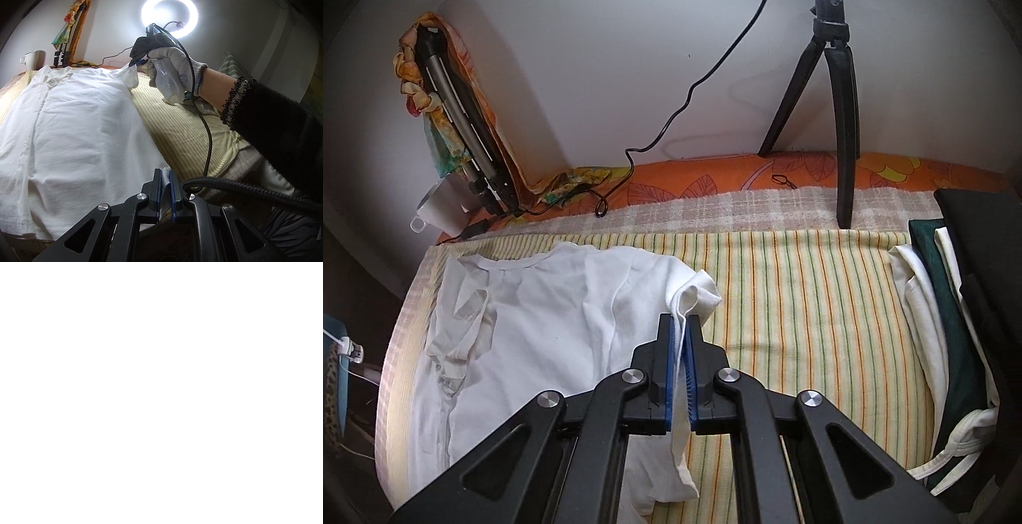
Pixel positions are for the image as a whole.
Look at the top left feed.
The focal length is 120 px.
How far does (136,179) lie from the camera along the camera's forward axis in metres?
0.151

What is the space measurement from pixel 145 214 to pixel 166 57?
26.1 centimetres

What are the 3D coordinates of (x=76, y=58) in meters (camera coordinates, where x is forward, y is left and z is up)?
(0.378, 0.401, 0.376)

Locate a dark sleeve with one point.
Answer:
(272, 121)

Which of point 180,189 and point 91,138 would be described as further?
point 91,138

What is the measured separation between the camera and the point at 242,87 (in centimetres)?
14.2

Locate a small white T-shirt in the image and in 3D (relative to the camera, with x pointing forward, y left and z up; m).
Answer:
(76, 121), at (0.175, 0.149, 0.031)

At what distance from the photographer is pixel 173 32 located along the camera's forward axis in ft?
1.391

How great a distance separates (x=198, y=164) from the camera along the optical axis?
0.740 feet

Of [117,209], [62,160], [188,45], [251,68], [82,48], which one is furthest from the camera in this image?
[251,68]

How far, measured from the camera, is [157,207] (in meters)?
0.073

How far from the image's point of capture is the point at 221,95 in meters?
0.177

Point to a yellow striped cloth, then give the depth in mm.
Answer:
(181, 125), 307 mm

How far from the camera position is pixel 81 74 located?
292 millimetres

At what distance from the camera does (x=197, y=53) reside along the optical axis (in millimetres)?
634

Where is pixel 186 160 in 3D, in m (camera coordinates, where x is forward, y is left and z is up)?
(0.220, -0.043, -0.040)

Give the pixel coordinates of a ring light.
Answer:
[169,18]

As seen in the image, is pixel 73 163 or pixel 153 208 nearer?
pixel 153 208

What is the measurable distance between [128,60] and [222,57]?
705 mm

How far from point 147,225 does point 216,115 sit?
470mm

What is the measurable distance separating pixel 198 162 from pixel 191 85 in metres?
0.145
